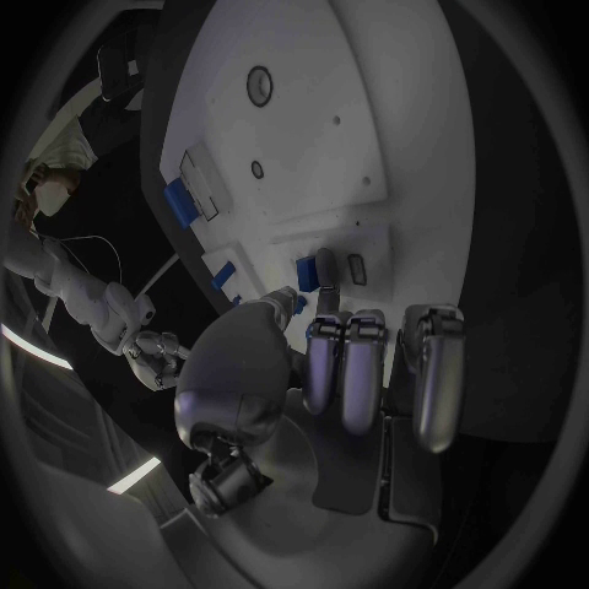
> More than 0.1 metres between the camera and the spot at 263,284?
Yes
> More than 0.31 metres between the camera and the spot at 344,303?
No
> More than 2 metres between the camera and the spot at 184,324?
No
> More than 0.13 metres between the camera and the spot at 268,284?
Yes
> More than 0.04 metres between the camera and the spot at 390,144?
Yes
> More than 0.08 metres between the camera and the spot at 350,225?
Yes
> what depth is the spot at 225,158 at
Measure in meters. Roughly is fine.
0.13 metres
> dist the spot at 225,158 to the spot at 350,225? Measure in meters. Roughly is fine.
0.13 metres
